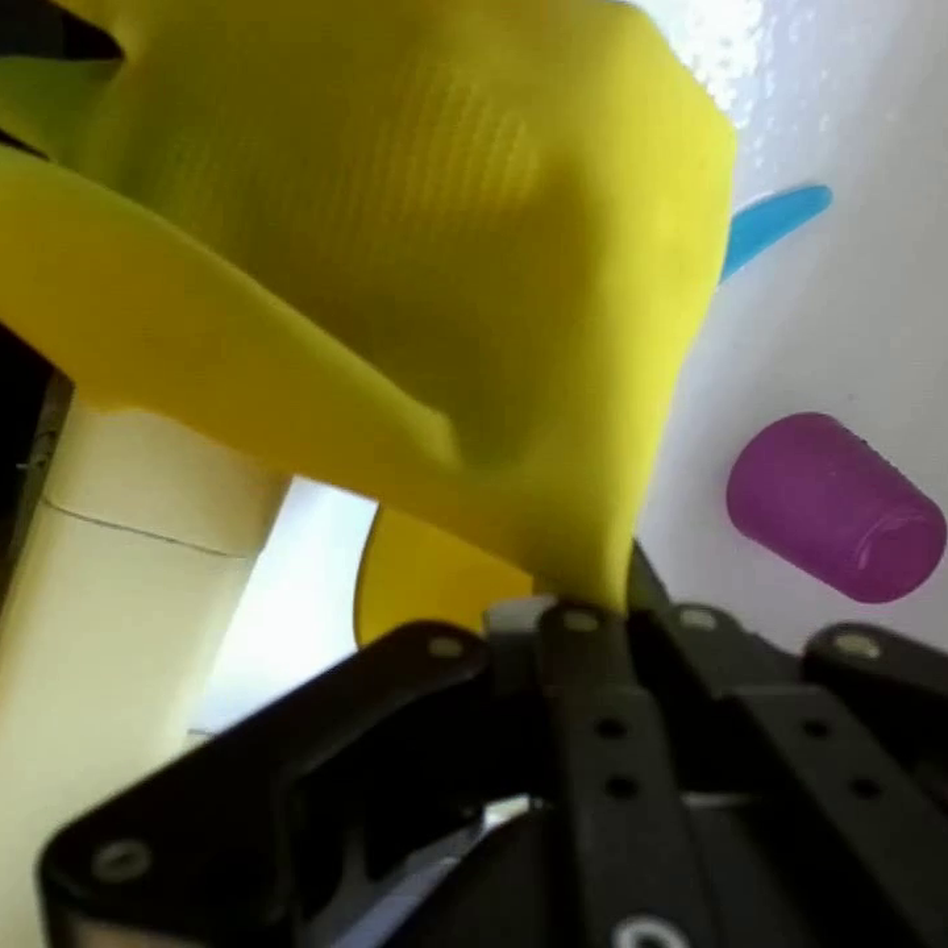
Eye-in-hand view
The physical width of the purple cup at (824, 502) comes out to 2.6 inches.
